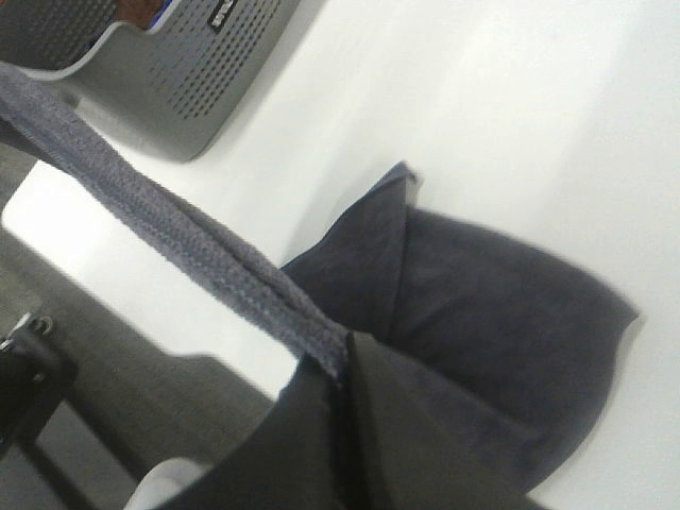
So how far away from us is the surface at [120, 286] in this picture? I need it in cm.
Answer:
62.2 cm
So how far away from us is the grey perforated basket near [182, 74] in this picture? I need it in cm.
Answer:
57.8 cm
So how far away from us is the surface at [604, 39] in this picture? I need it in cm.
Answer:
51.1 cm
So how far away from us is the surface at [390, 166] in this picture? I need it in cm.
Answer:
54.9 cm
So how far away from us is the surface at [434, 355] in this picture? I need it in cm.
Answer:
46.4 cm
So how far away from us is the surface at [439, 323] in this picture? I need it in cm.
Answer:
47.2 cm
